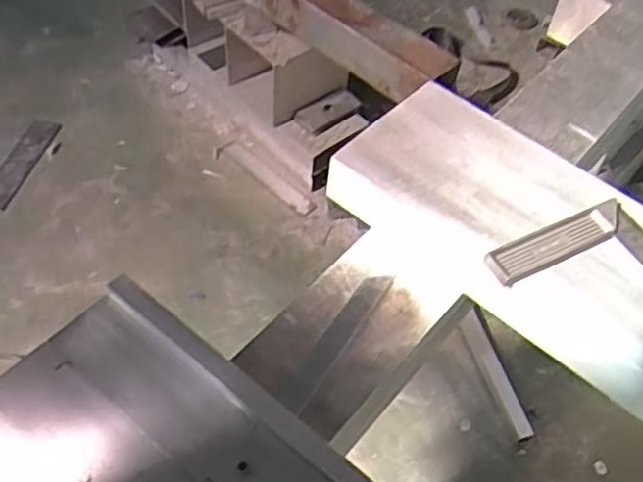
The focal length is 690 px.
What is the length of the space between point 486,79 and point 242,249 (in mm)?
774

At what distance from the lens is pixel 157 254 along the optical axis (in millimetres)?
1218

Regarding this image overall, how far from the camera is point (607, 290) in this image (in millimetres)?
535

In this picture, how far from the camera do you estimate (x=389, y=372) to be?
540mm

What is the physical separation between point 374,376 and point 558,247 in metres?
0.18

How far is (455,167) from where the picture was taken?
0.62 m

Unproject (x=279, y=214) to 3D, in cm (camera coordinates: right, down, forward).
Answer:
(-8.0, -5.2, 132.2)

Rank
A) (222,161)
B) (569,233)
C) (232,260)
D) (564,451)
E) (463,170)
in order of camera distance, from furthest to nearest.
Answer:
(222,161)
(232,260)
(564,451)
(463,170)
(569,233)

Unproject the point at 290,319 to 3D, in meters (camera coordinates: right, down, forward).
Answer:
(-0.025, 0.064, 0.556)

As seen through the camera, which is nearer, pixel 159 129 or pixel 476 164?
pixel 476 164

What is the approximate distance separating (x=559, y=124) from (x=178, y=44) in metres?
0.96

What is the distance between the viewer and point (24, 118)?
4.747 feet

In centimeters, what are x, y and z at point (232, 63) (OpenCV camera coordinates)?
(-18.5, -37.0, 143.0)

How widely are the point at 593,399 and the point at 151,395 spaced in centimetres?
90.0

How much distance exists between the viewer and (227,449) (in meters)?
0.43

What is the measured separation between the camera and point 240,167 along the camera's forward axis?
1.40m

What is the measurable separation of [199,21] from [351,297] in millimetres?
973

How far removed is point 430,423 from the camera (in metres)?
1.08

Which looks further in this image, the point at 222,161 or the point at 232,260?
the point at 222,161

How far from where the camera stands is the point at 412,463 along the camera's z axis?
1.04 meters

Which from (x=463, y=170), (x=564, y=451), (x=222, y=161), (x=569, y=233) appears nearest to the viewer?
(x=569, y=233)

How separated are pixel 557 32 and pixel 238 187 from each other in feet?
2.11

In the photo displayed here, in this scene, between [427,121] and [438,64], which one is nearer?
[427,121]
